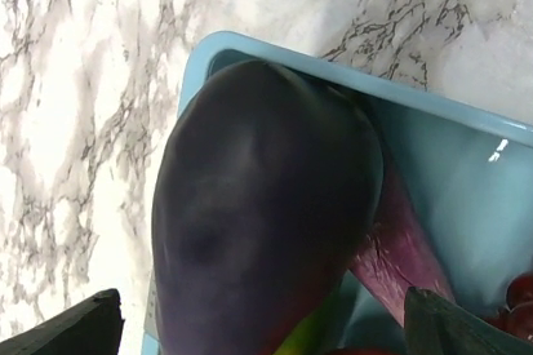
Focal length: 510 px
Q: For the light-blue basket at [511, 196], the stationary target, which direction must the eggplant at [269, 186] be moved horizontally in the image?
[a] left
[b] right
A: [b] right
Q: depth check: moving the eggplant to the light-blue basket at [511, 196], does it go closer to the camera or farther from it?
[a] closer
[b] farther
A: [b] farther
